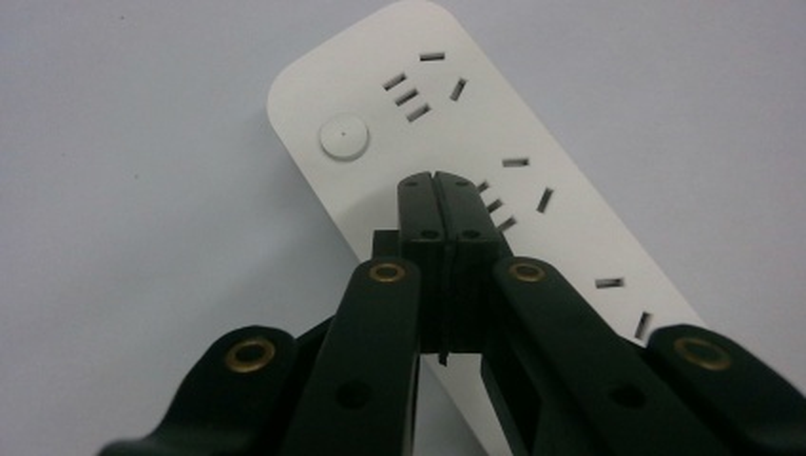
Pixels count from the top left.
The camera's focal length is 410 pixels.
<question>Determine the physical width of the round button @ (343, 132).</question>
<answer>1.4 cm</answer>
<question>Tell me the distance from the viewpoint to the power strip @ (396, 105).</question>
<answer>12.4 cm</answer>
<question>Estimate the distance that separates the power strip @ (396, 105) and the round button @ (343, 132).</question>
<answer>1.8 cm</answer>
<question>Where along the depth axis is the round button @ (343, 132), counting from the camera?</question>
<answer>12.1 cm</answer>
